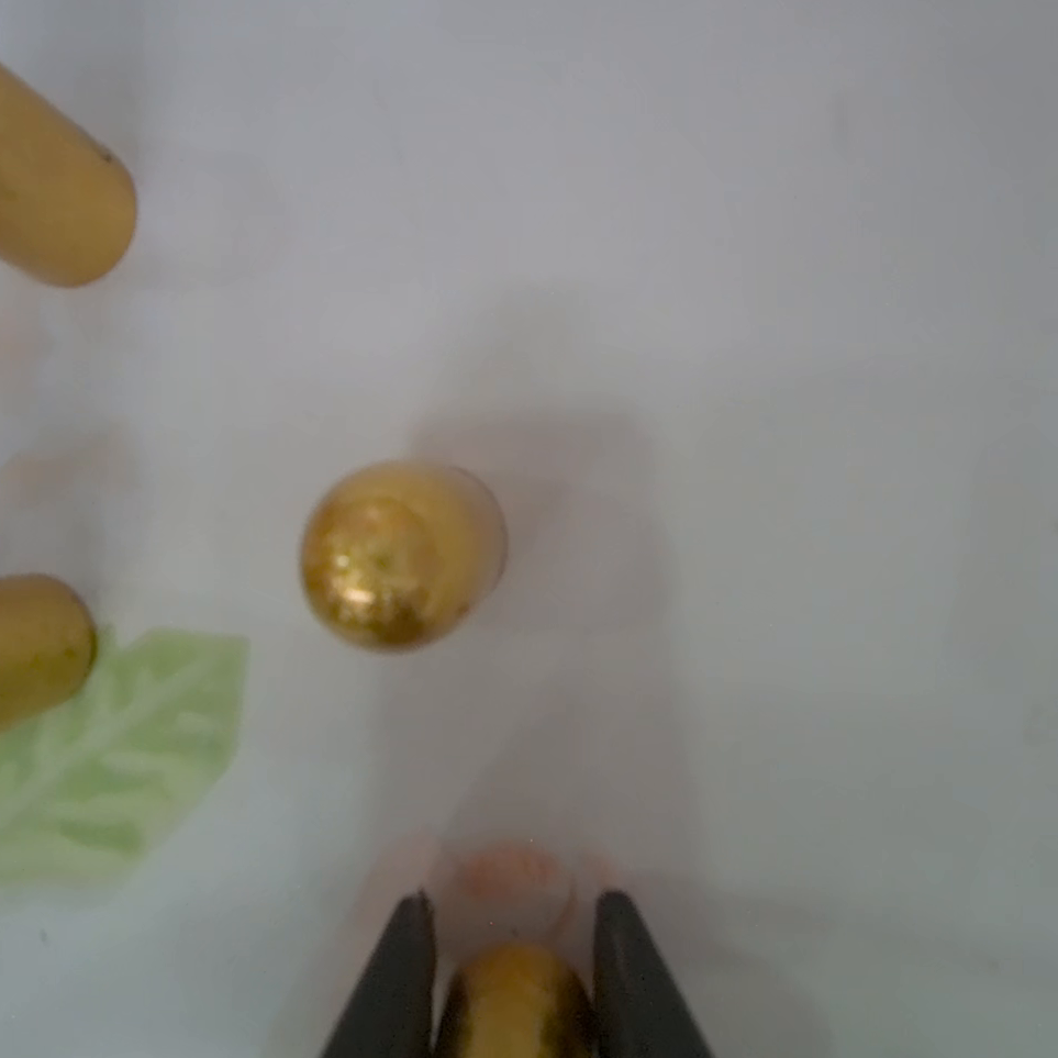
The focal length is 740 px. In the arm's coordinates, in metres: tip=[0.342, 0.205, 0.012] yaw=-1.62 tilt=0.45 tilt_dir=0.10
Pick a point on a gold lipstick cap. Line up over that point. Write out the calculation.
Gold lipstick cap: pixel (516, 1036)
Where the gripper would land: (516, 925)
Gap right in the image ≈ 0.002 m
Gap up in the image ≈ -0.002 m
Image right, in the arm's axes = (cos(yaw), sin(yaw)) = (cos(-1.62), sin(-1.62)) = (-0.049, -0.999)
Image up, in the arm's axes = (-sin(yaw), cos(yaw)) = (0.999, -0.049)
Move = gap right × image right + gap up × image up = 0.002 × (-0.049, -0.999) + (-0.002) × (0.999, -0.049) = (-0.002, -0.002) m
Goal = tip + move = (0.342, 0.205) + (-0.002, -0.002) = (0.340, 0.203) m
Distance to move = √((-0.002)² + (-0.002)²) = 0.003 m
Lined up before the move (within 0.02 m)? 0.003 < 0.02, so yes
